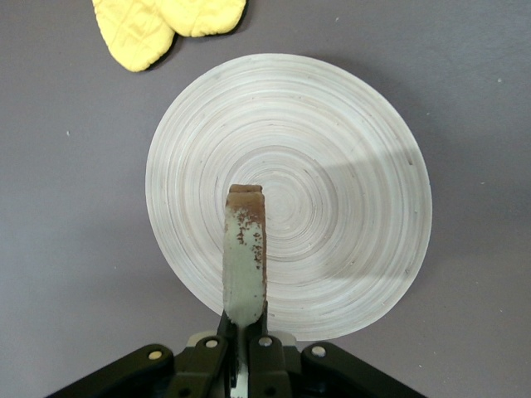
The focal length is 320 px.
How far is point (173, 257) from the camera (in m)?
0.39
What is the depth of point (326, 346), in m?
0.11
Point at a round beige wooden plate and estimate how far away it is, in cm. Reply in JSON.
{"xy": [288, 124], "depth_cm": 31.6}
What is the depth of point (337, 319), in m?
0.34
